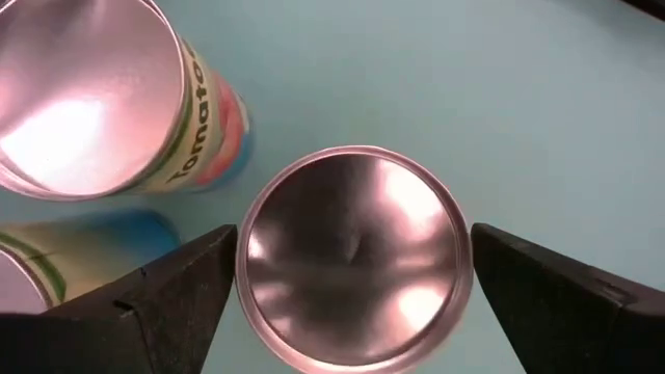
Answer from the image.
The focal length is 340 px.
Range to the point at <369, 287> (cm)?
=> 10.0
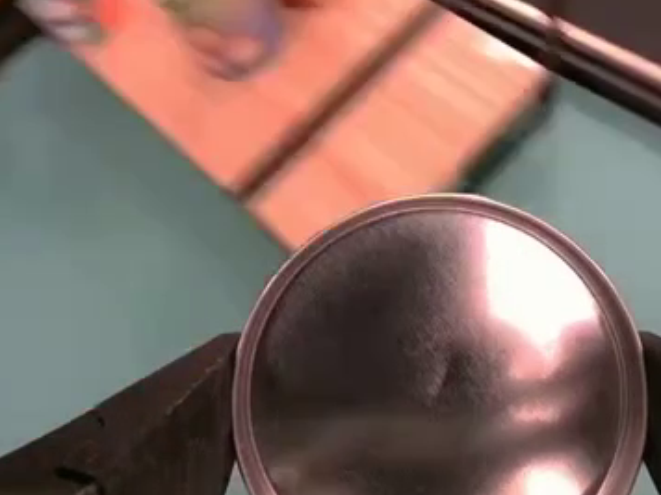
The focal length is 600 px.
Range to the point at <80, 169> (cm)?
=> 52.6
